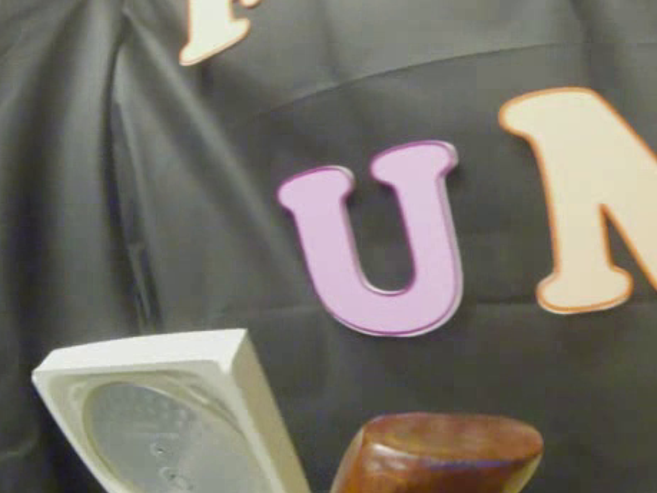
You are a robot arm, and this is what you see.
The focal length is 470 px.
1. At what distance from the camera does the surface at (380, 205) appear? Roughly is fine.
66 cm
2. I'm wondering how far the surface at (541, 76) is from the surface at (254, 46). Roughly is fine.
48 cm
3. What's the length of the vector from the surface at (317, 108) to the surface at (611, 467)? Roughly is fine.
75 cm
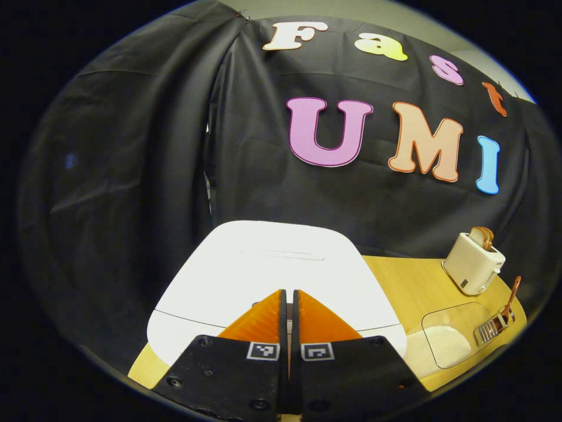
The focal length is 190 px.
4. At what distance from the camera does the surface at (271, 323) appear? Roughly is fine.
9 cm
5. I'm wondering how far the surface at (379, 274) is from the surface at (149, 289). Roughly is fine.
75 cm
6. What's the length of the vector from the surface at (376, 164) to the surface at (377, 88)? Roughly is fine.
33 cm
